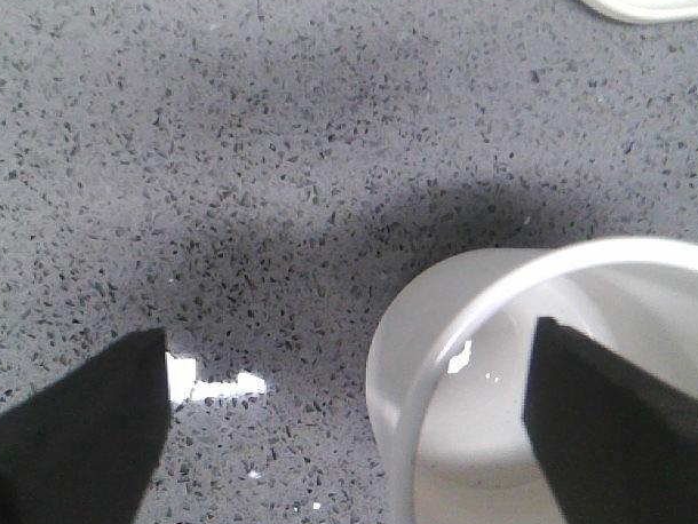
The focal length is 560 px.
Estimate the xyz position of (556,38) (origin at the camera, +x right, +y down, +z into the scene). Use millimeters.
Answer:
(71, -76, 188)

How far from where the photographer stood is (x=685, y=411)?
0.078m

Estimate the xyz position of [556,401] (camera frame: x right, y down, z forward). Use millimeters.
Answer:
(37, 24, 101)

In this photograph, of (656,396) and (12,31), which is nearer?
(656,396)

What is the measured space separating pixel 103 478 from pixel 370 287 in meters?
0.114

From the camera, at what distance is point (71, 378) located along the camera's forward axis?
88mm

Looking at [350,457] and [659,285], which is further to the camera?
[350,457]

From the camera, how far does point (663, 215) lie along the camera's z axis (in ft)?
0.633

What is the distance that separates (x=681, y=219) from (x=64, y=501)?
197 mm

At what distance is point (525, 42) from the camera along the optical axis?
0.188 meters

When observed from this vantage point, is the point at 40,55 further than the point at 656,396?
Yes

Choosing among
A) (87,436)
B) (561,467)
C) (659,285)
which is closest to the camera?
(87,436)

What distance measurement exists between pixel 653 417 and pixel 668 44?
0.537 ft

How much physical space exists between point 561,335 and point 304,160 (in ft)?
0.353

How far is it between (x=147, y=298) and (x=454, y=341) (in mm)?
117

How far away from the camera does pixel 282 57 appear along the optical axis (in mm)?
182

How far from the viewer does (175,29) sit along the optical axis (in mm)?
180

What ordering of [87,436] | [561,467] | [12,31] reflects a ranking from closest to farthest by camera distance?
[87,436] → [561,467] → [12,31]

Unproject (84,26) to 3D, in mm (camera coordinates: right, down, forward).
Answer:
(-85, -75, 178)

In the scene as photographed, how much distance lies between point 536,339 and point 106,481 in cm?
7.8

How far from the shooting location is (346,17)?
183 mm

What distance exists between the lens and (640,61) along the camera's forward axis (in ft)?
0.626

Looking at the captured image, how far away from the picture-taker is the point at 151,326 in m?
0.183
